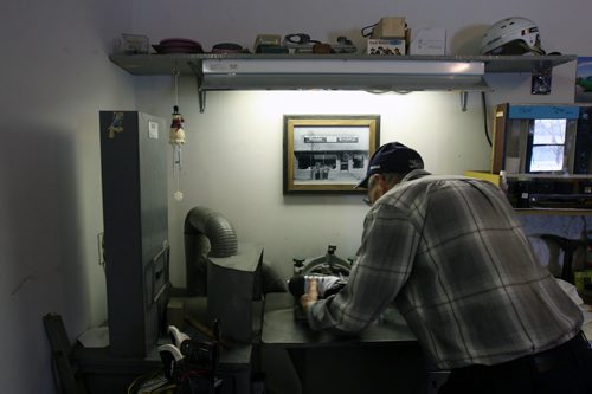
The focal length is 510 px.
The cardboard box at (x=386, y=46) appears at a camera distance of 227.7 centimetres.
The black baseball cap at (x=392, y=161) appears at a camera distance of 202.9 centimetres.
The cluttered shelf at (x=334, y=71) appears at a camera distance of 225.7 centimetres.
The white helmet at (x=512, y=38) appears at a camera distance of 232.1 centimetres.
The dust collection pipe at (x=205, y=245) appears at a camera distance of 251.7 centimetres.
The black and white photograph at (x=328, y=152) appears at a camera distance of 263.2 centimetres.
